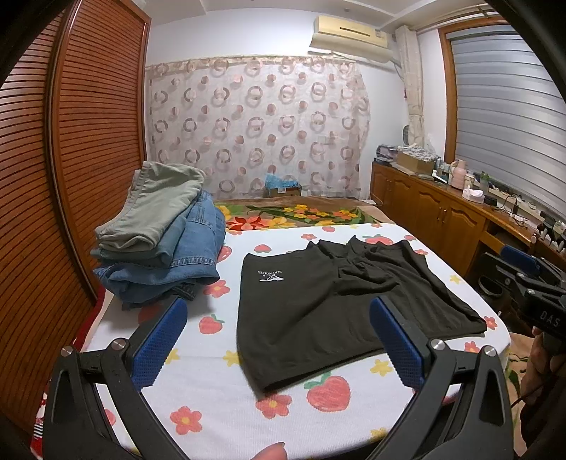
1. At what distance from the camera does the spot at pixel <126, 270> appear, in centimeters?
Looks like 22.9 cm.
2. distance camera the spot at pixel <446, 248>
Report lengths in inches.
The camera is 46.5 in from the spot at pixel <446, 248>.
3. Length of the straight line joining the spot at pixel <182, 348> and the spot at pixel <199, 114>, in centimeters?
It's about 200.5 cm.
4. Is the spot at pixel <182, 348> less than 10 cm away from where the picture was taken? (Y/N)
N
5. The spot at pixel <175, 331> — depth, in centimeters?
9.3 cm, roughly.
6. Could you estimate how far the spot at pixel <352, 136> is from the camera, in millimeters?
Depth: 1893 mm.
